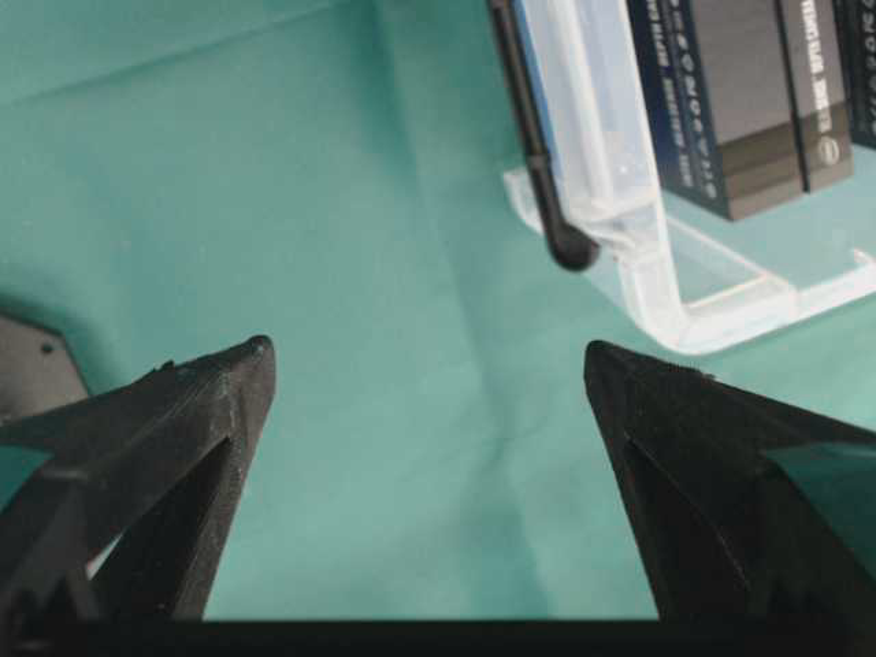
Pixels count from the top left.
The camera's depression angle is 64 deg.
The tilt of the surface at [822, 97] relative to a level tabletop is 1 deg.
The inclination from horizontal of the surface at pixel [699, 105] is 88 deg.
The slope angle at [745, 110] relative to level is 2 deg.
